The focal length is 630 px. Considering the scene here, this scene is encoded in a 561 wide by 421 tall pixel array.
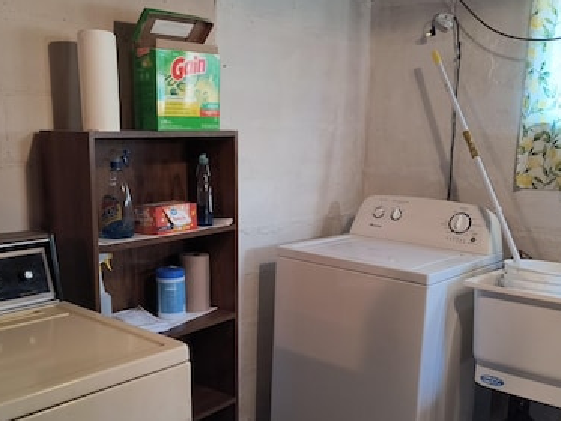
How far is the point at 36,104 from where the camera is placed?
188cm

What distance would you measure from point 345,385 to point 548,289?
791mm

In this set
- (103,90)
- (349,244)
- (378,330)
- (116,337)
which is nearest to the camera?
(116,337)

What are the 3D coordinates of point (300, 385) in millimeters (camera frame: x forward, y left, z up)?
(2423, -76, -684)

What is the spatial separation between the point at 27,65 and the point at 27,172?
307 mm

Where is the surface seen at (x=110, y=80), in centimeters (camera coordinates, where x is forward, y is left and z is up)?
(183, 49, 37)

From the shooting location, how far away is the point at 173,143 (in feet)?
7.25

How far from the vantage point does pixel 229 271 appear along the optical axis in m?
2.19

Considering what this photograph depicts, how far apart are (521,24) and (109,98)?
165 cm

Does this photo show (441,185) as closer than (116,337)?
No

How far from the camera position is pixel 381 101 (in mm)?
2978

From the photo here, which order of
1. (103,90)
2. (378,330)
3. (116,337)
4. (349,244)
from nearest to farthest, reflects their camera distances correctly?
(116,337), (103,90), (378,330), (349,244)

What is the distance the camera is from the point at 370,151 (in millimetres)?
3043

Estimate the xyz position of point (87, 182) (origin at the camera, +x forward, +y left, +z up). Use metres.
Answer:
(1.73, 0.52, 0.07)

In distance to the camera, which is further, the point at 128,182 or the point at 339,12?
the point at 339,12

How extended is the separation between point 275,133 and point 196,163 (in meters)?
0.50

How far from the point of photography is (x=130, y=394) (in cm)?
127

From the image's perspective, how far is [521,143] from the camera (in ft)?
8.19

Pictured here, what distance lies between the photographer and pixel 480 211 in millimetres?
2457

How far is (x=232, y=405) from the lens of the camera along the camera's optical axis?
7.34 ft

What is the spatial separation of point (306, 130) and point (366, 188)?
509mm

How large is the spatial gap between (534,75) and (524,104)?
0.11 metres

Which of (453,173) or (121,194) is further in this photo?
(453,173)
